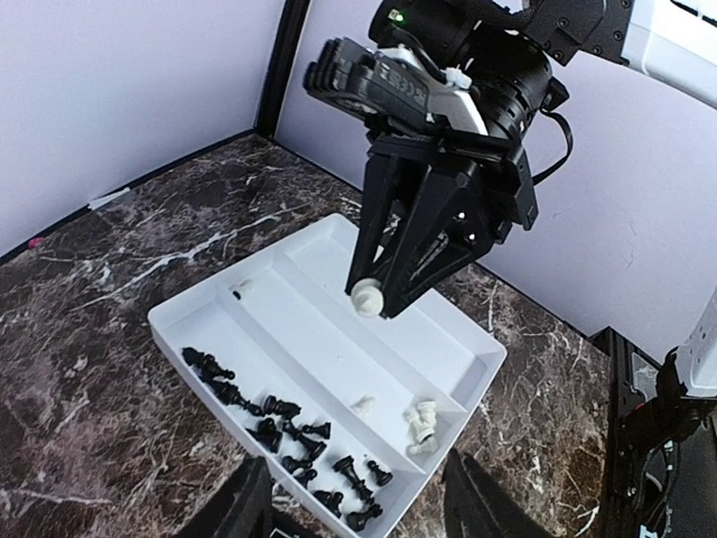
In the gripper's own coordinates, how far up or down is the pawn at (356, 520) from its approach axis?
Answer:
down 7.6 inches
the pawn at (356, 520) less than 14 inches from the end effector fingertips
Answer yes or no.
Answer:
yes
